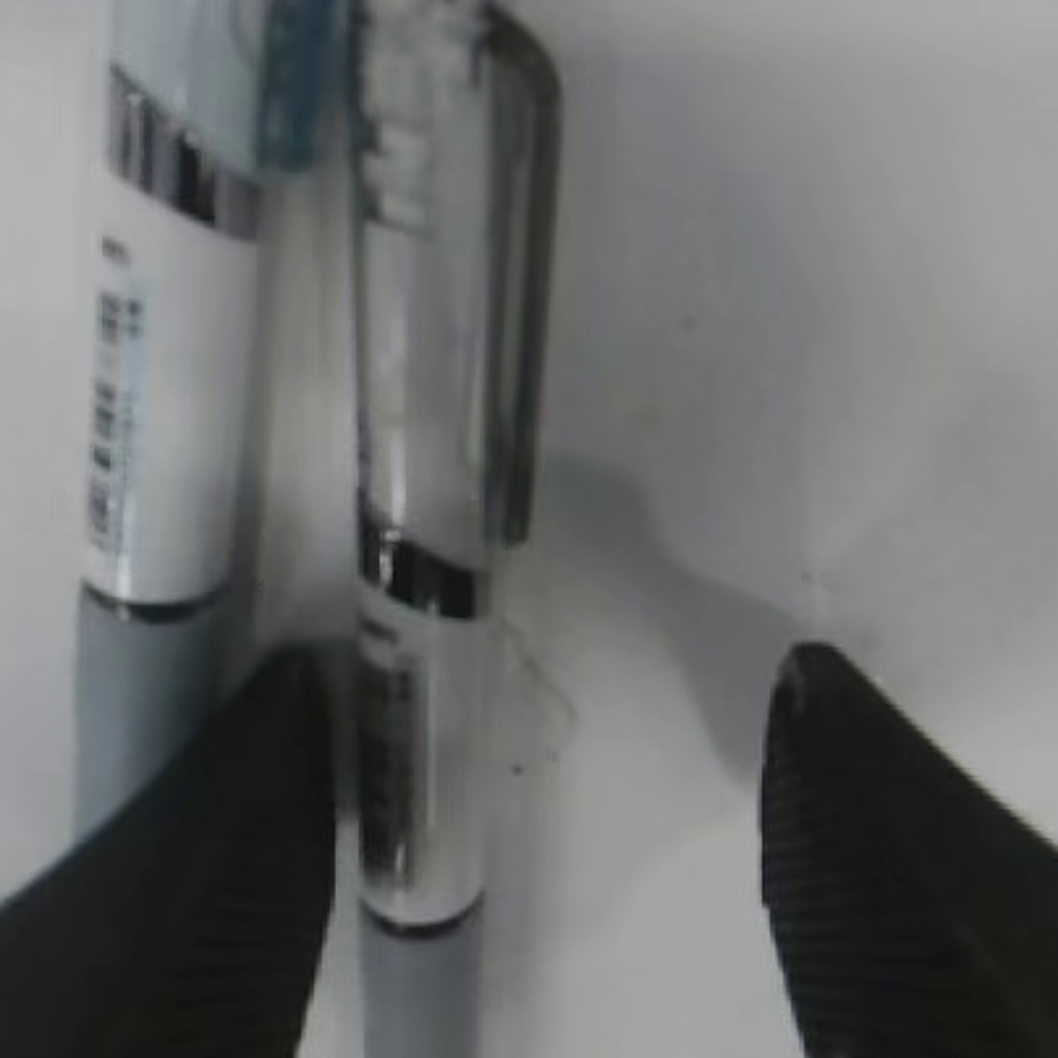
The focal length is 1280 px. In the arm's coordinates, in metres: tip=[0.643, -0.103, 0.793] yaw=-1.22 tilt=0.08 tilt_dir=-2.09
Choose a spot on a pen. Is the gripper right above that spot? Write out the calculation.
Pen: pixel (454, 85)
Where the gripper would land: (541, 684)
Gap right in the image ≈ -0.007 m
Gap up in the image ≈ 0.058 m
Image right, in the arm's axes = (cos(yaw), sin(yaw)) = (cos(-1.22), sin(-1.22)) = (0.344, -0.939)
Image up, in the arm's axes = (-sin(yaw), cos(yaw)) = (0.939, 0.344)
Move = gap right * image right + gap up * image up = -0.007 * (0.344, -0.939) + 0.058 * (0.939, 0.344) = (0.052, 0.027) m
New position = tip + move = (0.643, -0.103) + (0.052, 0.027) = (0.695, -0.076) m
Length of the move = sqrt(0.052^2 + 0.027^2) = 0.059 m
Lined up (within 0.02 m)? 0.059 >= 0.02, so no
